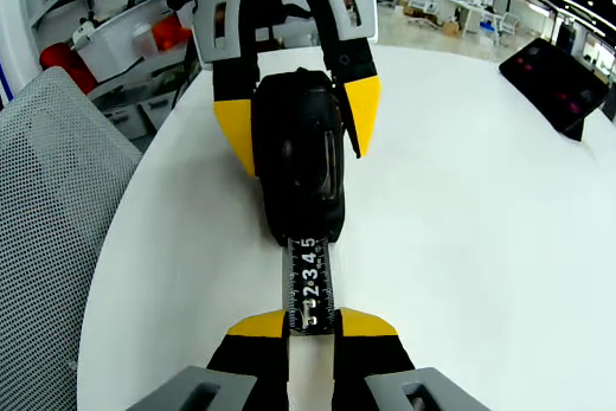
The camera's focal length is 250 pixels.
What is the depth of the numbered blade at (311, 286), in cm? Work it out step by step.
Real size ≈ 2.2 cm
Opposite edges: (289, 286), (331, 286)
Apparent size = 331 - 289 = 42 px
Distance from the camera = focal length · real size / apparent size = 250 · 2.2 / 42 = 13.1 cm
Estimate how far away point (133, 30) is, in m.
0.735
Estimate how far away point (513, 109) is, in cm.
26.1
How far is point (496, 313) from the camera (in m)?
0.112
